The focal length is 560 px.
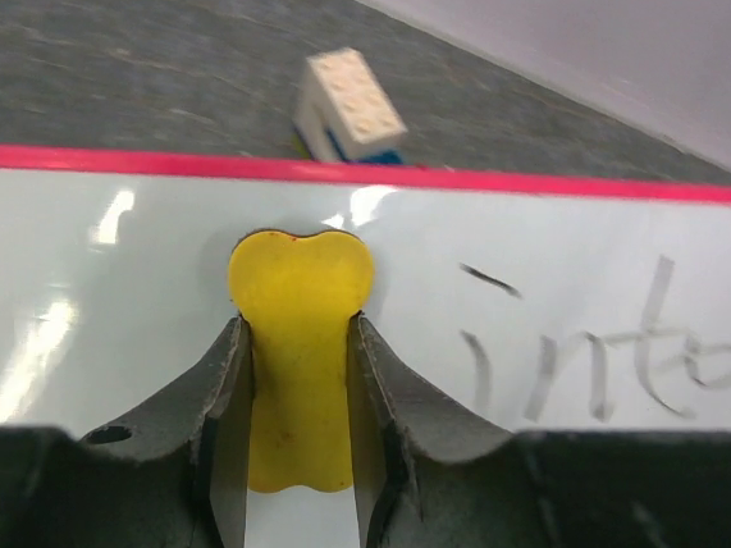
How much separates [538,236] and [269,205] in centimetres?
8.2

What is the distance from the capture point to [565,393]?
0.193 metres

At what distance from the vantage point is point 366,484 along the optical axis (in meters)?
0.097

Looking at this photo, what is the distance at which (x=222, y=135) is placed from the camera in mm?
378

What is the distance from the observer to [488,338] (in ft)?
0.562

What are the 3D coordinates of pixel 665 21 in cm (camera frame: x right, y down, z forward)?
(22.0, -18.8, 43.0)

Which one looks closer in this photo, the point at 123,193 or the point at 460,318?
the point at 123,193

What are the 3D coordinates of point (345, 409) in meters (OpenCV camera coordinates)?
(-0.006, 0.035, 0.146)

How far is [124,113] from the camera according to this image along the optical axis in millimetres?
366

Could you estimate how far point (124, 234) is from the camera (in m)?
0.142

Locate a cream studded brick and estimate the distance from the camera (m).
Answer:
[351, 105], 0.314 m

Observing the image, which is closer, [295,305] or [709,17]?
[295,305]

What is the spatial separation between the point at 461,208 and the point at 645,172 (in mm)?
365

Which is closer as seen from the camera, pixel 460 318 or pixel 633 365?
pixel 460 318

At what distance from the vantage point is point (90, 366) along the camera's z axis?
0.476 feet

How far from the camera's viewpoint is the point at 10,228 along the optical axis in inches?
5.27

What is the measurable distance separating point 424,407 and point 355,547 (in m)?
0.103
